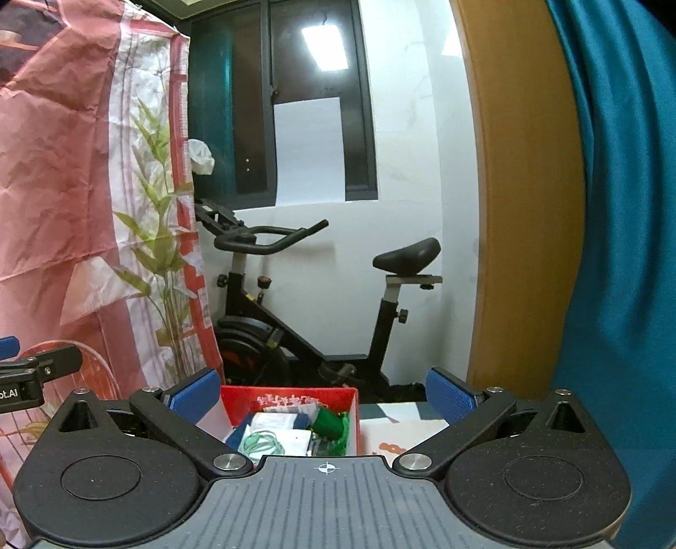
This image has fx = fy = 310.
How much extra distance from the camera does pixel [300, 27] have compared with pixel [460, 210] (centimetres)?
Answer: 25.0
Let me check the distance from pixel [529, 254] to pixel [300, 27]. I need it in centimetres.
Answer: 155.6
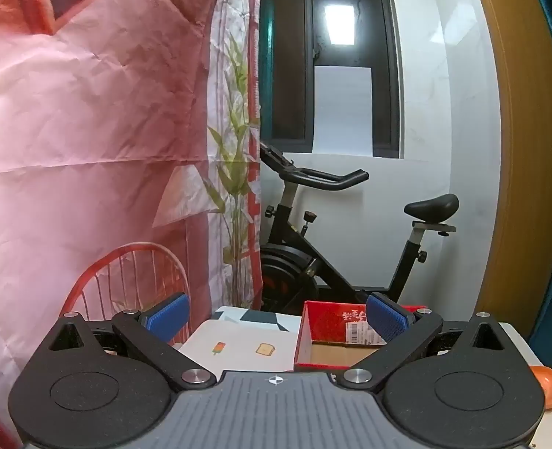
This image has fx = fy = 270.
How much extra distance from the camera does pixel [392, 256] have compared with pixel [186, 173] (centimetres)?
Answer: 76.7
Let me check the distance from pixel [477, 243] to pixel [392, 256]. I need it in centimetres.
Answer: 53.5
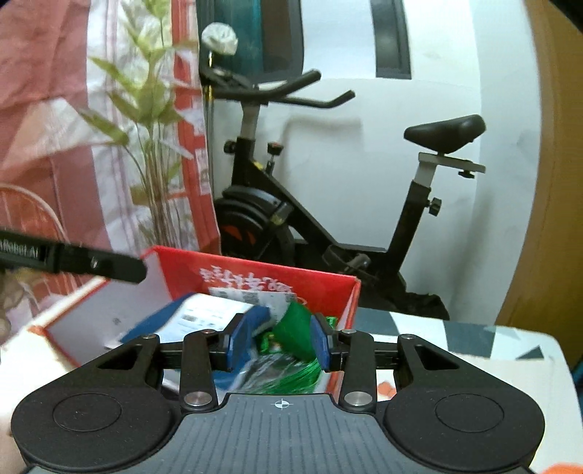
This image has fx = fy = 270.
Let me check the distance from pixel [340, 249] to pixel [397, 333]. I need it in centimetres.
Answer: 41.9
